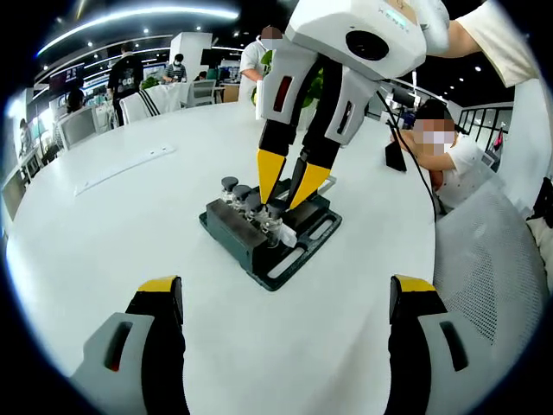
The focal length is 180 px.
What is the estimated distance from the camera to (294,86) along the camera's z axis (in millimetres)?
113

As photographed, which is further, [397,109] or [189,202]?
[397,109]

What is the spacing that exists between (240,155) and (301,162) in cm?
28.5

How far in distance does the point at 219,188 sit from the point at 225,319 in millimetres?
211

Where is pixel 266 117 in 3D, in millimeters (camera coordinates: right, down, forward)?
(-12, -60, 122)

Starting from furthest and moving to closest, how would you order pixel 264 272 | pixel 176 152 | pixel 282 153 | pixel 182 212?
pixel 176 152 → pixel 182 212 → pixel 264 272 → pixel 282 153

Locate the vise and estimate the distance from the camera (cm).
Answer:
(252, 248), 15.9 cm

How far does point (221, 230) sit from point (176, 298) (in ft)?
0.35

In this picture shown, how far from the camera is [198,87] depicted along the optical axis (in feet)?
7.04

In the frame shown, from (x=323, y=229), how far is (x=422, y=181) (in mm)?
460

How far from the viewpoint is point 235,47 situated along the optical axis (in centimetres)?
379.8

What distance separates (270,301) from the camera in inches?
6.22

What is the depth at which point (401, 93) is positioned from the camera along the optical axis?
3261mm

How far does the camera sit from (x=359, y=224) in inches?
10.43

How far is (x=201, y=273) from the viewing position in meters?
0.17

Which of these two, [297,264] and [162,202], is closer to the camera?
[297,264]

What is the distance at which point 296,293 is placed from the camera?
0.17 meters

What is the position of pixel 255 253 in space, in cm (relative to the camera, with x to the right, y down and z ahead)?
(-2.6, 4.9, 16.4)
